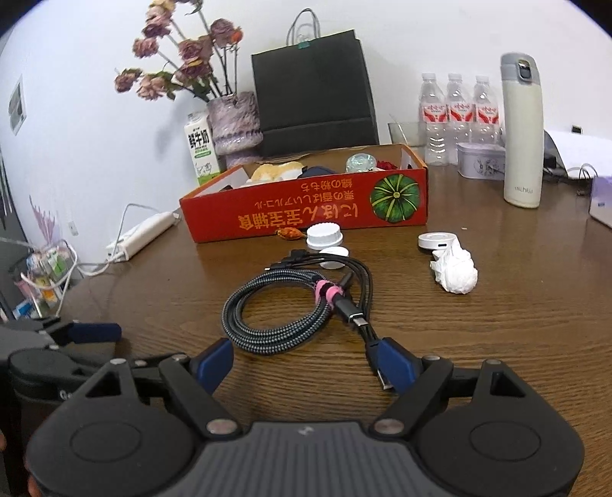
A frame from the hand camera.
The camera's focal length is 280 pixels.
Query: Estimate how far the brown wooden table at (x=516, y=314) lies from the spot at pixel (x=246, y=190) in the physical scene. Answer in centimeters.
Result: About 31.0 cm, straight-line.
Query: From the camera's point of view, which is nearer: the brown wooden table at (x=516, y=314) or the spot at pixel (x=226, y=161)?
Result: The brown wooden table at (x=516, y=314), by the look of it.
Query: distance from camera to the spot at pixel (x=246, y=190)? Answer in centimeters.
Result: Maybe 32.9 cm.
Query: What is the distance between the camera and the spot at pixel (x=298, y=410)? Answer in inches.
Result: Looks like 5.9 in.
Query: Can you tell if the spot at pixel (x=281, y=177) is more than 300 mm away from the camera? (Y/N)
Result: Y
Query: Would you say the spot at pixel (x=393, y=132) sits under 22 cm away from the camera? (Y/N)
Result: N
